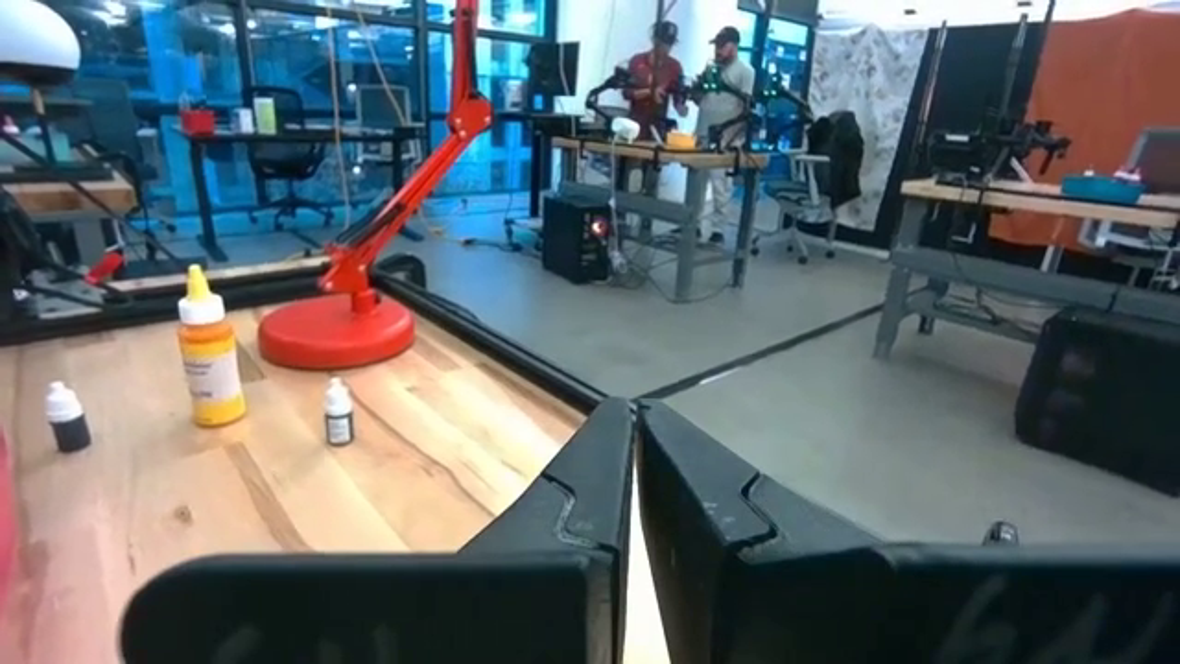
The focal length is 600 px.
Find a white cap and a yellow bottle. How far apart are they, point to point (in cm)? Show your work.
White cap: pixel (63, 406), depth ≈ 40.1 cm
Yellow bottle: pixel (207, 331), depth ≈ 42.7 cm
Difference in the image plane ≈ 9.6 cm
Depth difference = 42.7 − 40.1 = 2.6 cm
Distance = √(difference in the image plane² + depth difference²) = √(9.6² + 2.6²) = 9.9 cm
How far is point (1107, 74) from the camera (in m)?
2.709
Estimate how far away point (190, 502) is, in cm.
36.8
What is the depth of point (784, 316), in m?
3.000
